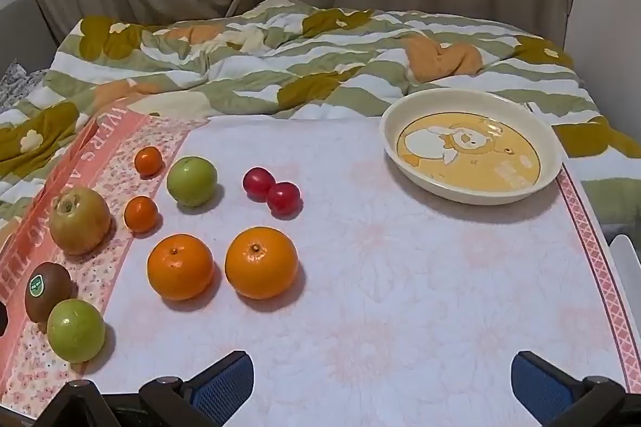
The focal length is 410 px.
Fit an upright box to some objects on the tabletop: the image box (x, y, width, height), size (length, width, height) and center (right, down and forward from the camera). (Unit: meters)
green fruit: [47, 299, 58, 64]; [0.046, 0.045, 0.048]; [-0.209, 0.097, 0.292] m
orange fruit: [147, 234, 67, 67]; [0.052, 0.048, 0.044]; [-0.115, 0.050, 0.327] m
orange fruit: [225, 227, 73, 73]; [0.051, 0.050, 0.046]; [-0.046, 0.046, 0.319] m
red grape: [266, 182, 35, 34]; [0.029, 0.022, 0.024]; [-0.033, -0.011, 0.387] m

